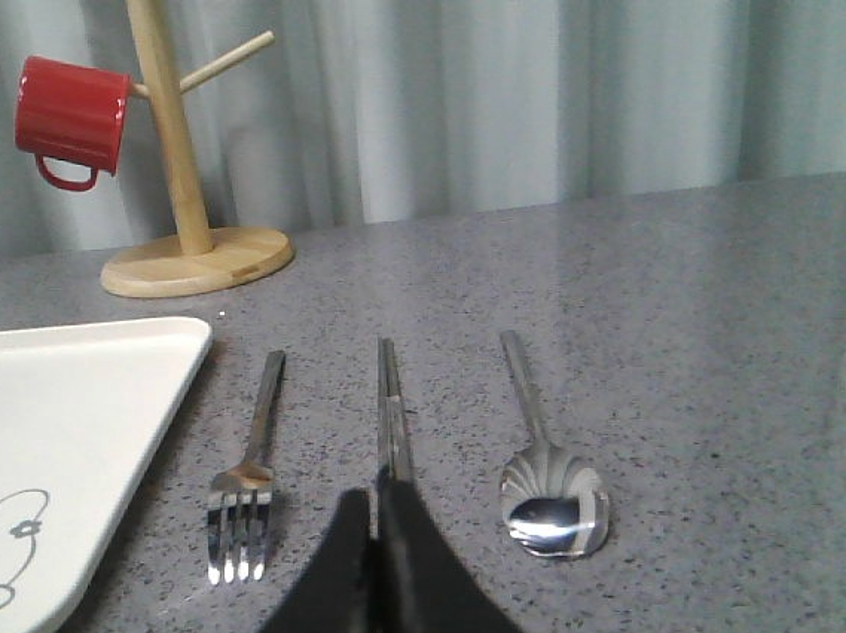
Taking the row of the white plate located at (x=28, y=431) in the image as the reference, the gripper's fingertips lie below it.
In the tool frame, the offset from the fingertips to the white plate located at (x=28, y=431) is 0.17 m to the left, 0.10 m down and 0.22 m forward.
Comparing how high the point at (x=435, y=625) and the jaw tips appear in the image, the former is lower.
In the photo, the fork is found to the left of the gripper.
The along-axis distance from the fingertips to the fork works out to 0.13 m.
